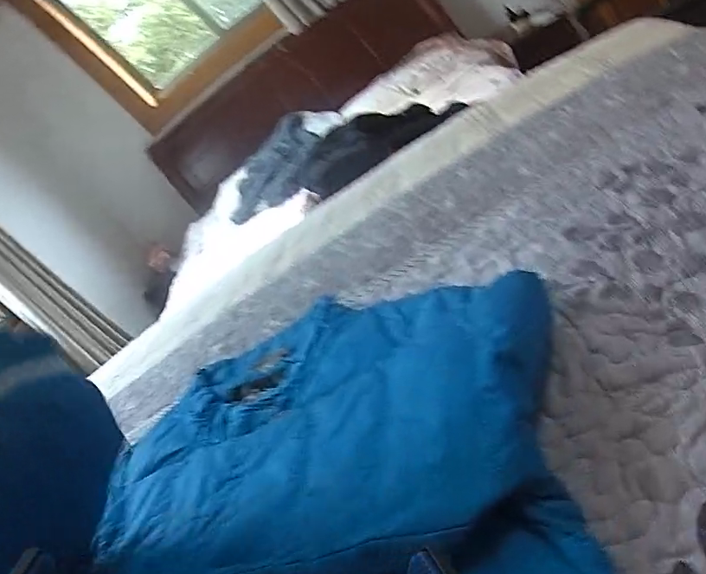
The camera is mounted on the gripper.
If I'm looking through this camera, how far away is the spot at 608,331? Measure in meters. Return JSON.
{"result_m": 0.279}
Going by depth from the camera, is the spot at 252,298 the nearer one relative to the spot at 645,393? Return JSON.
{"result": false}
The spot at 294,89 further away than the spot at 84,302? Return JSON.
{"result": true}
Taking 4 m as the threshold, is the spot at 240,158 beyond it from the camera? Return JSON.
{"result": false}
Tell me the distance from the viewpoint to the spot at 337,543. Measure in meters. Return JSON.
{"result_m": 0.244}
